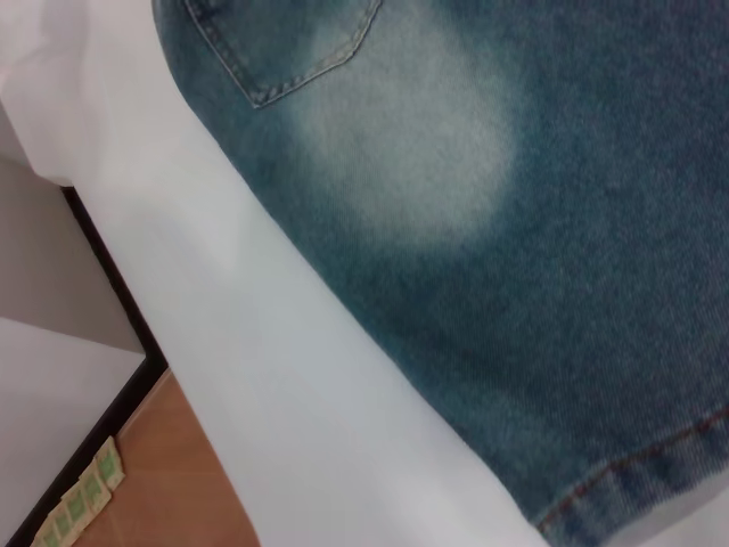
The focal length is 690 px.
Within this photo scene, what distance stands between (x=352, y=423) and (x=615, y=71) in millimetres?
170

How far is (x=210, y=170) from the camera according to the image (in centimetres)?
39.2

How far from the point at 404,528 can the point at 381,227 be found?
12.5cm

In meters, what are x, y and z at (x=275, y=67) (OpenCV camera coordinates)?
(-0.054, -0.115, 0.383)

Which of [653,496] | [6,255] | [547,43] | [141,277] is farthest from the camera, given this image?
[6,255]

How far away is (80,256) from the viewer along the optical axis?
166.4 cm

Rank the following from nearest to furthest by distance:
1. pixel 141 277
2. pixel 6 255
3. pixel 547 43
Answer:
pixel 547 43 < pixel 141 277 < pixel 6 255

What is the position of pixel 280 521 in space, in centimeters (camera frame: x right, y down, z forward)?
(-3.8, 10.2, 28.7)

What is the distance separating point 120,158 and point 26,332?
1.01 metres

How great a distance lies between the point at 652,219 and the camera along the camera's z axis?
0.24 metres

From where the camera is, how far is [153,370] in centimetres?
156.2

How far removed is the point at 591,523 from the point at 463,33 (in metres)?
0.21

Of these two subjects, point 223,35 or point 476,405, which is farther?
point 223,35

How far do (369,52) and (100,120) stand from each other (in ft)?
0.78

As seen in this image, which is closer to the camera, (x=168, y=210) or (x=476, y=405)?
(x=476, y=405)

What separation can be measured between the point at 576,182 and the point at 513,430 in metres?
0.09

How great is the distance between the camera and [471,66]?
0.30 metres

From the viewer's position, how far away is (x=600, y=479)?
0.21 meters

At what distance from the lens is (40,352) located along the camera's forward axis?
1366 millimetres

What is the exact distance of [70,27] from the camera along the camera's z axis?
0.57 metres

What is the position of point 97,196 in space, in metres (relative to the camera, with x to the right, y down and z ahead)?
(-0.181, -0.052, 0.457)

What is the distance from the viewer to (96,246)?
5.788 feet
